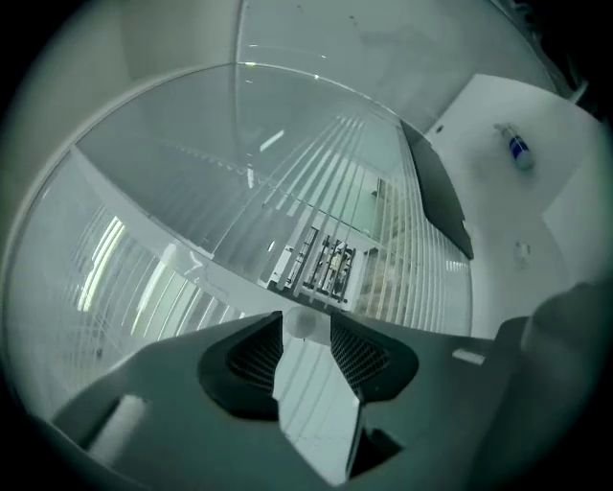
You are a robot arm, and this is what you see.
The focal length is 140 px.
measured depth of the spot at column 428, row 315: 8in.
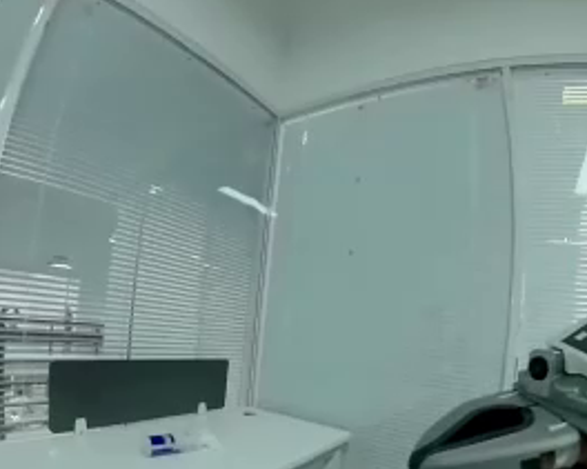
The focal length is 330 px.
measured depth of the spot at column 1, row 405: 27in.
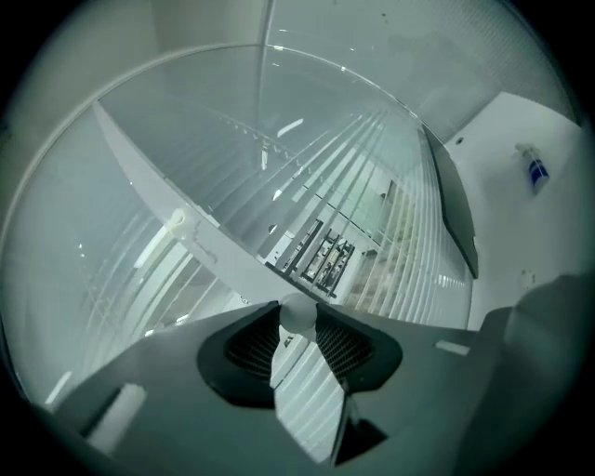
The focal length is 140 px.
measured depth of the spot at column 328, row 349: 3in.
